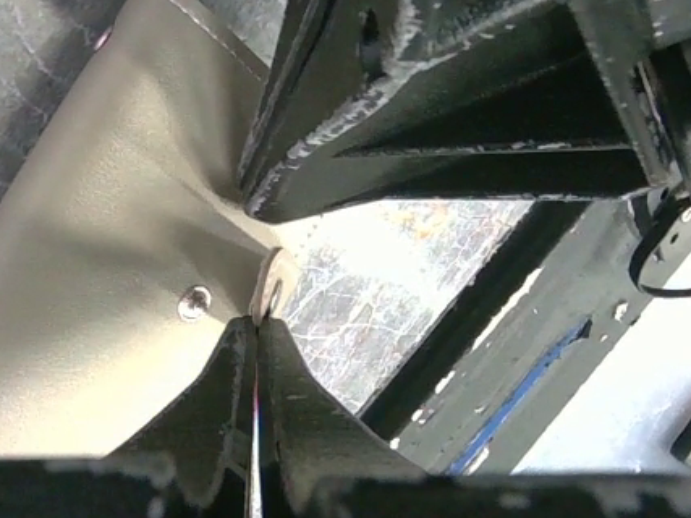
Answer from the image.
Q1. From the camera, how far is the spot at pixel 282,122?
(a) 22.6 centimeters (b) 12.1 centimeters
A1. b

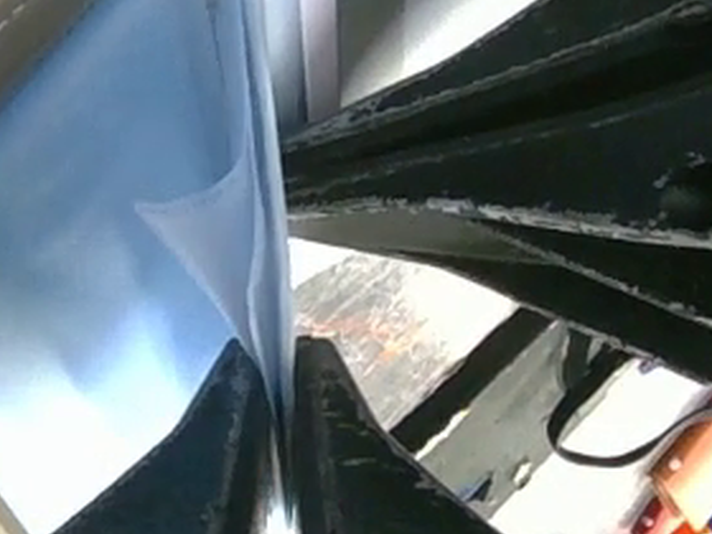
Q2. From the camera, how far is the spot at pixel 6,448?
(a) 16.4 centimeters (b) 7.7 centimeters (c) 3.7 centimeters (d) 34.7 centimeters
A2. a

